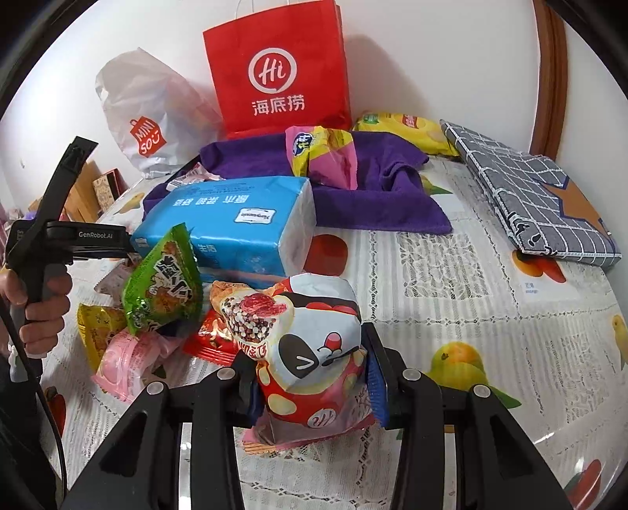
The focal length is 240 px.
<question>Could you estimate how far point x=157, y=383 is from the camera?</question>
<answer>6.5 centimetres</answer>
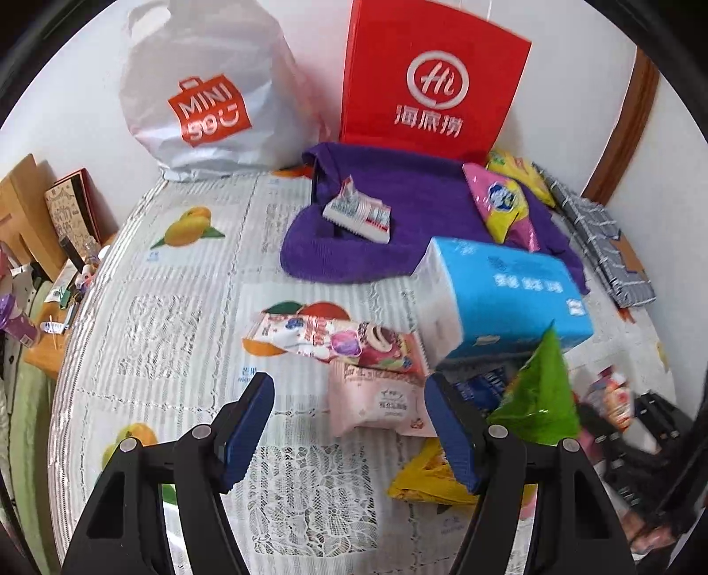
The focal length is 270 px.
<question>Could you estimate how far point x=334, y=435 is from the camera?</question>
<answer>15.8 centimetres</answer>
